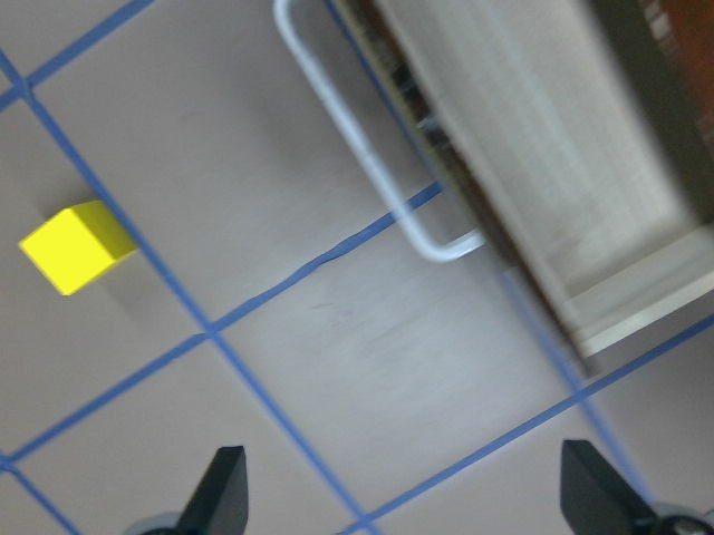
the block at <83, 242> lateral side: left
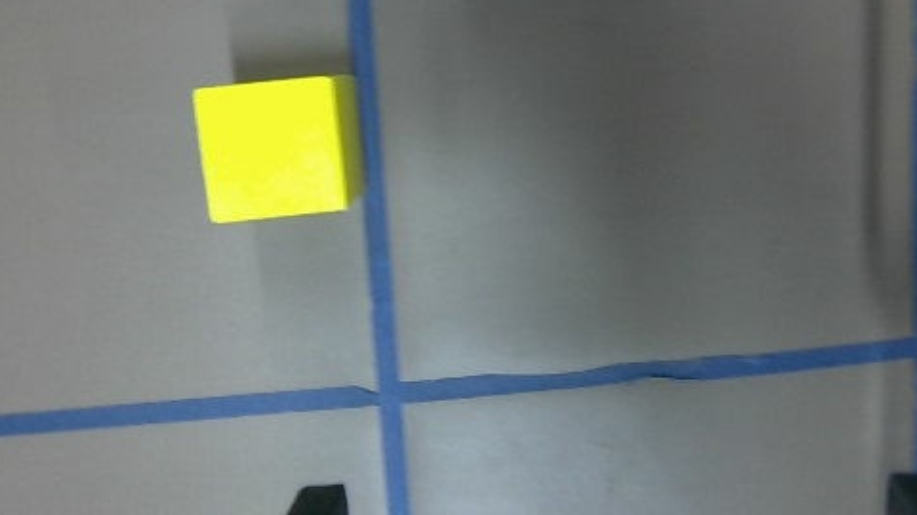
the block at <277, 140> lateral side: left
